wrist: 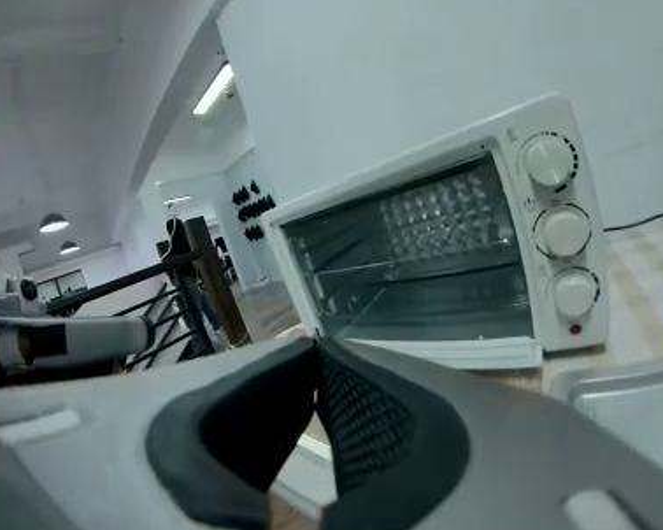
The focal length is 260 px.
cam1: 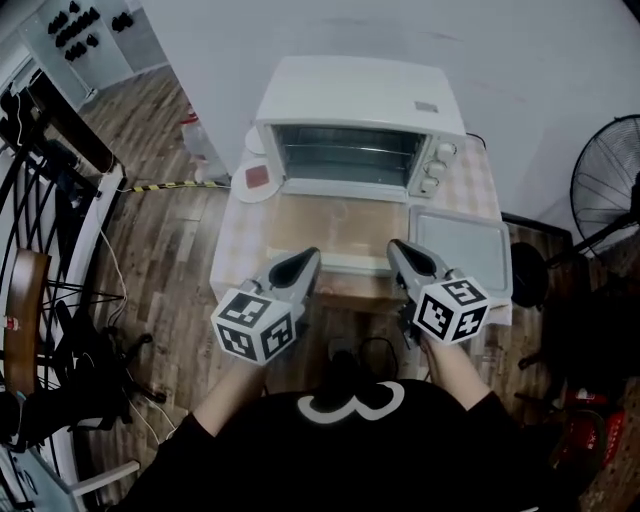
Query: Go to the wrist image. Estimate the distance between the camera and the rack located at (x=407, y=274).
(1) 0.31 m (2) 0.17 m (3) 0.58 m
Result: (3)
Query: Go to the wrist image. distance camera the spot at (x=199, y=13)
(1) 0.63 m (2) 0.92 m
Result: (2)
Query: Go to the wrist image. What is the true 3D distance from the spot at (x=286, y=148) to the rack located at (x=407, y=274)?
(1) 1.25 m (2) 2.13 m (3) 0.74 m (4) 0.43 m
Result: (3)
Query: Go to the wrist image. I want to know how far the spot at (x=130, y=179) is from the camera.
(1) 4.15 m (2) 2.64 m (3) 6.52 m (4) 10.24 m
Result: (2)
